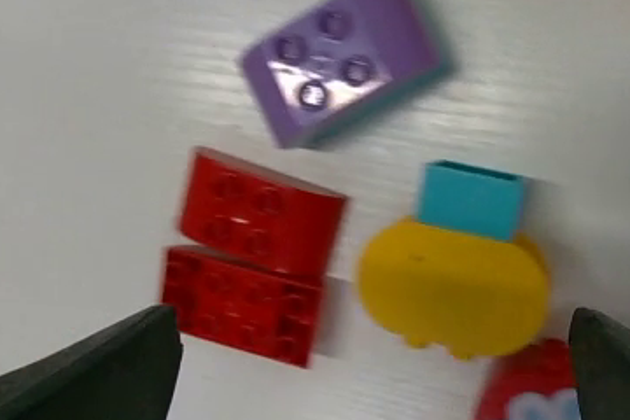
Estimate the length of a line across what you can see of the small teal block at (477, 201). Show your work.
Physical size ≈ 3.3 cm
Endpoints: (420, 189), (524, 211)
Size in the image = sqrt((524 - 420)^2 + (211 - 189)^2) = 106 px
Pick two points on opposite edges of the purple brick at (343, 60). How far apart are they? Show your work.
Physical size ≈ 6.0 cm
Endpoints: (259, 106), (425, 16)
Size in the image = sqrt((425 - 259)^2 + (106 - 16)^2) = 189 px
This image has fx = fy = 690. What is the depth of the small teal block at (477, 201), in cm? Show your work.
Depth = focal length * physical size / size in the image = 690 * 3.3 / 106 = 21.5 cm
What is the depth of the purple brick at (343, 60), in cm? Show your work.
Depth = focal length * physical size / size in the image = 690 * 6.0 / 189 = 21.9 cm
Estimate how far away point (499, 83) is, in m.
0.238
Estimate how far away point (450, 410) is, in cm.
26.0
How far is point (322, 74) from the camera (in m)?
0.212
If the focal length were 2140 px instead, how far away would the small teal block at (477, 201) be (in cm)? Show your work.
Depth = focal length * physical size / size in the image = 2140 * 3.3 / 106 = 66.6 cm
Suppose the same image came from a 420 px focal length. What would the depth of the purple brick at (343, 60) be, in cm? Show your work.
Depth = focal length * physical size / size in the image = 420 * 6.0 / 189 = 13.3 cm
